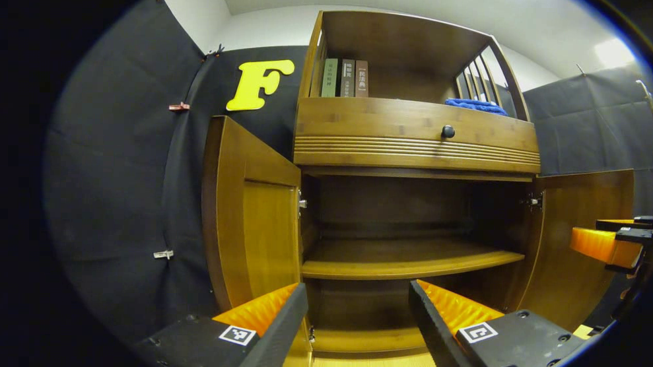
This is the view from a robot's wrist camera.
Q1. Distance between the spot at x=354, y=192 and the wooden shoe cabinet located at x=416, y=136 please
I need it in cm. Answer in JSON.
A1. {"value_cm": 39.4}

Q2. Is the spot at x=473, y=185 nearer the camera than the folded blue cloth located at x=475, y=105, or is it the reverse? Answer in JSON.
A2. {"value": "folded blue cloth located at x=475, y=105"}

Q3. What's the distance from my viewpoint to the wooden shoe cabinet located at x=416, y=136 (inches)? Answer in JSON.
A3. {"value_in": 13.9}

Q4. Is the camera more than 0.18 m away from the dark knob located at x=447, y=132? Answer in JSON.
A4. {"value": true}

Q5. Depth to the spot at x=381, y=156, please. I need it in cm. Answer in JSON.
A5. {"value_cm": 35.9}

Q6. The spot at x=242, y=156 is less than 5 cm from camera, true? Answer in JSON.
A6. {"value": false}

